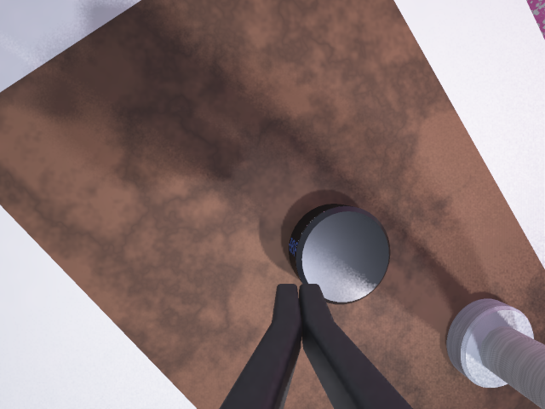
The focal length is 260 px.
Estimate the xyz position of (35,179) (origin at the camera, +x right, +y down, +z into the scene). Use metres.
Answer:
(-0.187, -0.020, 0.204)

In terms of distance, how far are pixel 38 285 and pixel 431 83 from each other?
1.295 feet

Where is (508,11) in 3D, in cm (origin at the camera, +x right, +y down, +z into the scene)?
(23.9, -19.5, 26.1)

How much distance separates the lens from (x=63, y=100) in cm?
20.3

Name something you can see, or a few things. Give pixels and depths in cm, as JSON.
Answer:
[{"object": "can", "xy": [340, 251], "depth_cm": 21.4}]

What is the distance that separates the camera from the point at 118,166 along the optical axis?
0.213 meters

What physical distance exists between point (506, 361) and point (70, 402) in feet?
1.283

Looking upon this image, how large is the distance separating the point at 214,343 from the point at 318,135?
0.214m

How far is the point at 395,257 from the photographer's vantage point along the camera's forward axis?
26.2 cm

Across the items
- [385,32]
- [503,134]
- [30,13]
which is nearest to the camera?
[30,13]

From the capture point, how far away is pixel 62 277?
21.3 cm

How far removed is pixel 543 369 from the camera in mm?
215

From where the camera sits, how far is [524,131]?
27.6cm

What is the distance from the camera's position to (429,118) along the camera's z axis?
0.256 meters

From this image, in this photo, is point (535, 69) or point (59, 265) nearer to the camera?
point (59, 265)

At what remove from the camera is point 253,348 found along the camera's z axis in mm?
245

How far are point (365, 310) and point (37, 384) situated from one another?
29.7 centimetres
